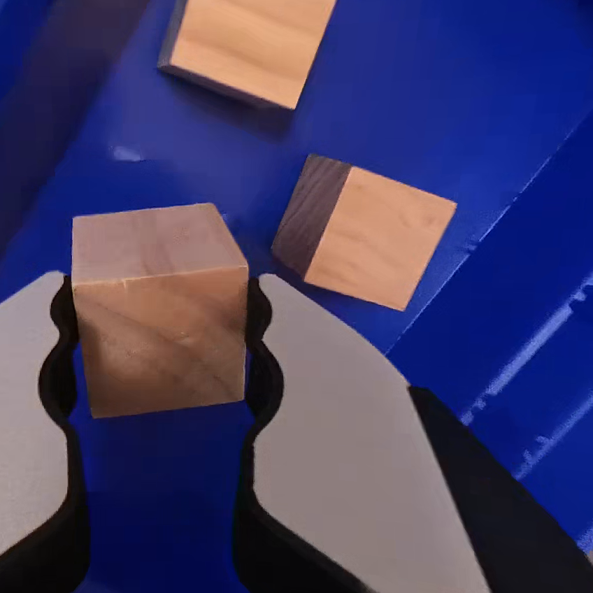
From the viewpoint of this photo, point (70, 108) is 18.2 cm away.
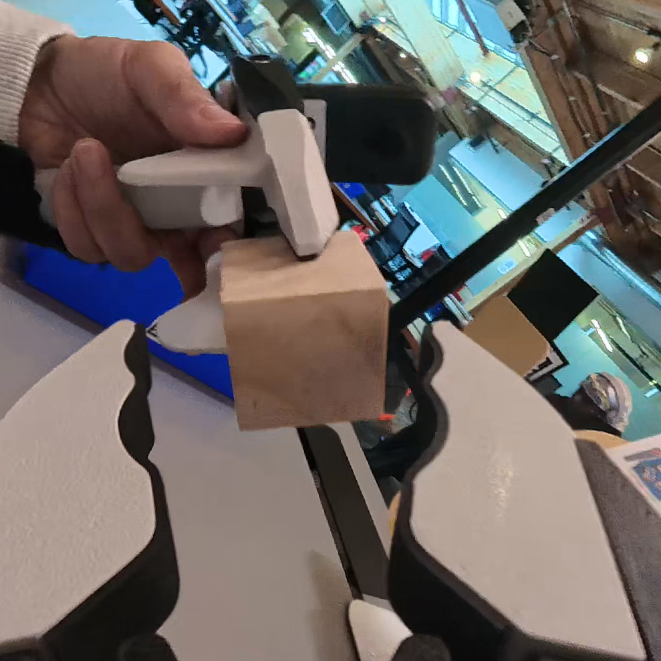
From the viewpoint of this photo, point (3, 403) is 33.2 cm away.
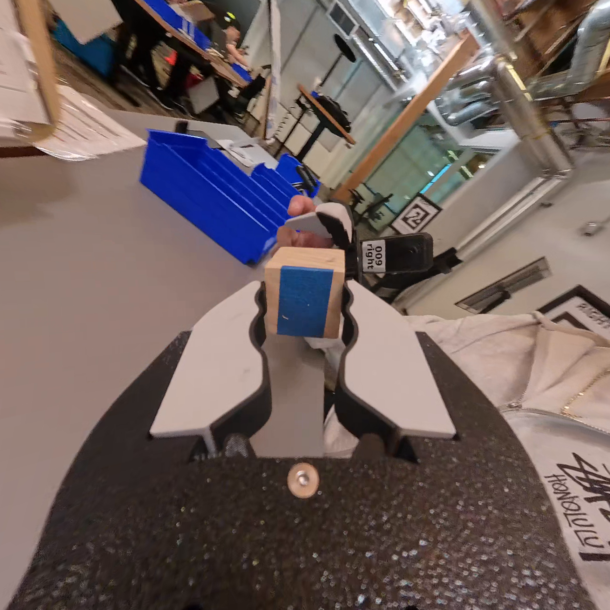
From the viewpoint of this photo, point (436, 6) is 283.2 cm away.
